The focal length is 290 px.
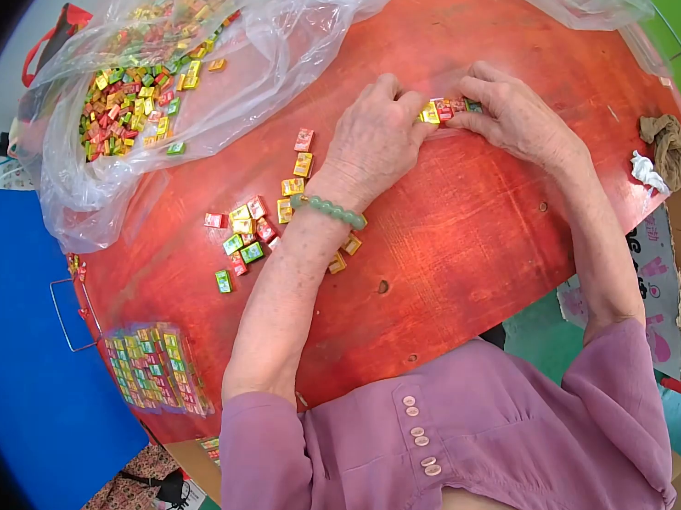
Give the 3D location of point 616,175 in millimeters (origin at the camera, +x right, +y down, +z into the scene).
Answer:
(351, -107, 226)

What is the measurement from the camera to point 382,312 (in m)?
0.297

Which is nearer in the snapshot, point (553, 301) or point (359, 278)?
point (359, 278)

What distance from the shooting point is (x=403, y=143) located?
216 mm

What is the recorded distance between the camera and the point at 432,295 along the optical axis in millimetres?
287

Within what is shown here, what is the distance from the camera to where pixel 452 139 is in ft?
0.884

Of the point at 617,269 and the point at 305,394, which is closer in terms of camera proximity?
the point at 617,269

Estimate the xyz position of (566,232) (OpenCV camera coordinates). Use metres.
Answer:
(0.257, -0.027, 0.250)

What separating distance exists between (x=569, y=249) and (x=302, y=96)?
0.363 metres

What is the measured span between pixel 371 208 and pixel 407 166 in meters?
0.071

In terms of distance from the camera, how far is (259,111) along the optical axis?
29.8 cm

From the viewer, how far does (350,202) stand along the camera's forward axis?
21.8 centimetres

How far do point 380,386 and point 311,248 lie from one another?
177 millimetres

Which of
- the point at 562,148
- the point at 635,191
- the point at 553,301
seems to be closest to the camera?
the point at 562,148

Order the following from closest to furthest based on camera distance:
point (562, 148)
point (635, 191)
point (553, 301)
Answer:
point (562, 148)
point (635, 191)
point (553, 301)

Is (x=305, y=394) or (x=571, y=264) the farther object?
(x=305, y=394)

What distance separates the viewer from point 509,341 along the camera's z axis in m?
0.940

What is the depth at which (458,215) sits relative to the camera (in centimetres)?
27.6

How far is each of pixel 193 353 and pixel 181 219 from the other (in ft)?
0.594

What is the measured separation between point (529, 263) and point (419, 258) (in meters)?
0.127

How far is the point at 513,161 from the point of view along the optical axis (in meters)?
0.259

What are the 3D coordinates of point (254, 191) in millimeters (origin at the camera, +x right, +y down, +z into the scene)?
(-100, -72, 313)

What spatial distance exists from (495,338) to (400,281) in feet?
1.033
